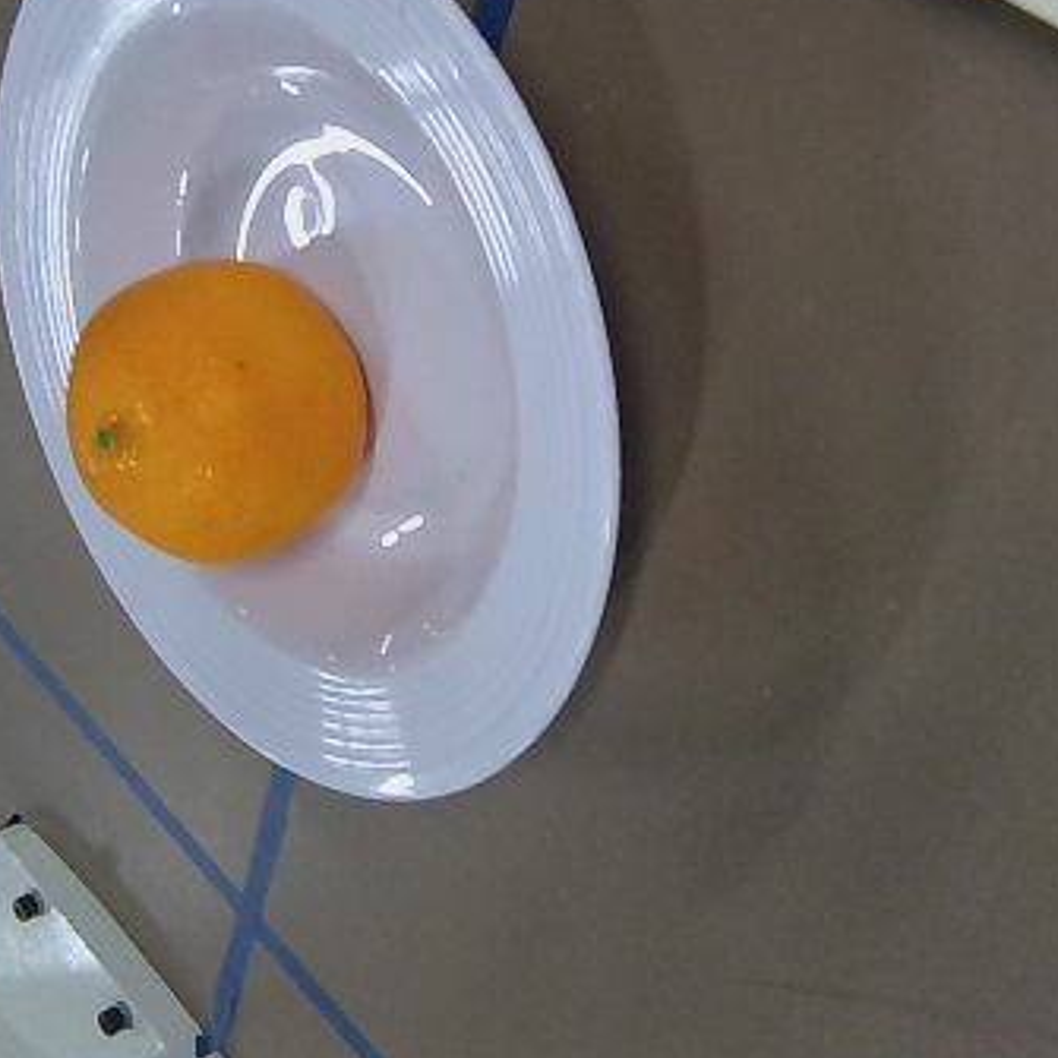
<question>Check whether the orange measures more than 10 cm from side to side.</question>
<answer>Nope.</answer>
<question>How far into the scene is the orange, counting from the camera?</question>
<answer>32.5 cm.</answer>
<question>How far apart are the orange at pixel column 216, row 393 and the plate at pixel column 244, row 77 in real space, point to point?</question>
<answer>7.5 cm.</answer>
